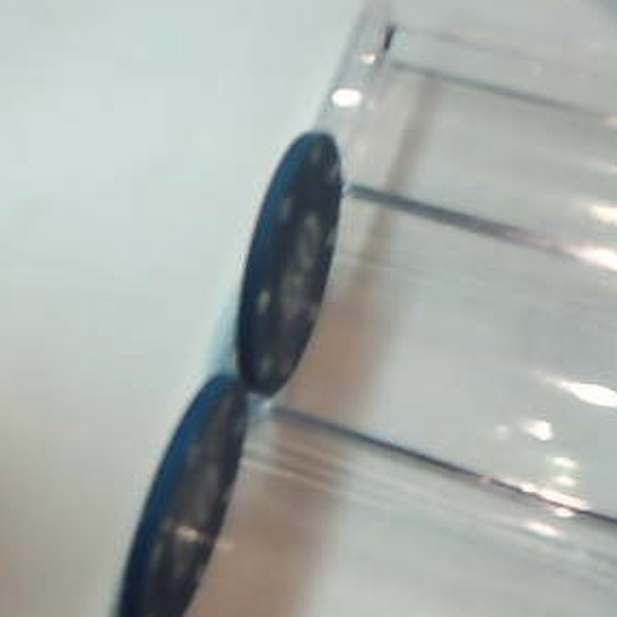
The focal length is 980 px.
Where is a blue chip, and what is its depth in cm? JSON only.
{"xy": [296, 227], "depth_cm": 13.4}
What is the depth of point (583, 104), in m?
0.175
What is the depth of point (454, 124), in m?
0.175
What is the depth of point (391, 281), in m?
0.163
